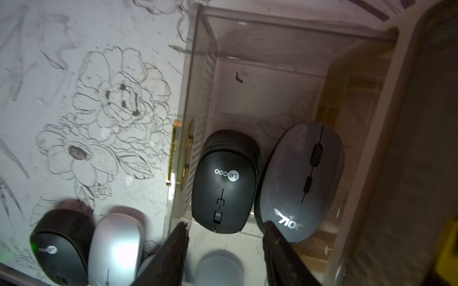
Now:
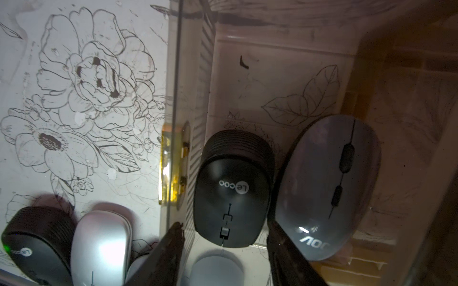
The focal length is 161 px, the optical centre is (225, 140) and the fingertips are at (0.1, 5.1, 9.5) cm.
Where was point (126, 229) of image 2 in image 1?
[139, 230]
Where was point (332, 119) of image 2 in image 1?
[306, 124]
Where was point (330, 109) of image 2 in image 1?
[307, 118]
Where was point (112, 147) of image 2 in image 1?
[131, 157]
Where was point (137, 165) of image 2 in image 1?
[151, 173]
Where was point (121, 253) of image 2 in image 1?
[134, 252]
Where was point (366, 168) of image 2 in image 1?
[332, 167]
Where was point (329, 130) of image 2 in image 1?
[303, 133]
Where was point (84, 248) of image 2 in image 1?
[101, 247]
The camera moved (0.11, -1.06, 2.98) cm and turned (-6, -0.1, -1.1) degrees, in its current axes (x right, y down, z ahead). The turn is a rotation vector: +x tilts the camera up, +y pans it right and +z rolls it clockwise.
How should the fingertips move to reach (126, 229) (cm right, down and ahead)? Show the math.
Same point in image 1: (139, 230)
Lens distortion: small
With the camera's turn undone = (139, 230) rotated by (6, 0.1, 1.1) degrees = (142, 207)
Shift in y = 207 - 229 = -22 px
Pixels from centre = 207 - 140 = 67 px
Depth = (focal length · move down - pixels from centre · move ahead) / shift = (161 · (-1.06) - 67 · 2.98) / (-22) = (-170.66 - 199.66) / (-22) = -370.32 / (-22) = 16.8 cm
Right of the camera ≈ -10.3 cm
Down from the camera ≈ 8.6 cm
From the fingertips = (right, down, depth) - fingertips = (-10.3, 8.6, 16.8) - (0.1, 5.1, 9.5) = (-10.4, 3.5, 7.3) cm
If I closed now, would that point be between the fingertips? no
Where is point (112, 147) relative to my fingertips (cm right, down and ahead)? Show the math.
Same point in image 1: (131, 157)
Lens distortion: small
With the camera's turn undone = (131, 157) rotated by (6, 0.1, 1.1) degrees = (132, 138)
Shift in x = 132 - 112 = 20 px
Pixels from centre = 132 - 225 = -93 px
Depth = (focal length · move right - pixels from centre · move ahead) / shift = (161 · 0.11 - (-93) · 2.98) / 20 = (17.71 - (-277.14)) / 20 = 294.85 / 20 = 14.7 cm
Right of the camera = (x - centre x) · depth / focal length = (112 - 225) · 14.7 / 161 = -10.3 cm
Down from the camera = (y - centre y) · depth / focal length = (147 - 140) · 14.7 / 161 = 0.6 cm
From the fingertips = (right, down, depth) - fingertips = (-10.3, 0.6, 14.7) - (0.1, 5.1, 9.5) = (-10.4, -4.5, 5.2) cm
If I closed now, would that point be between the fingertips? no
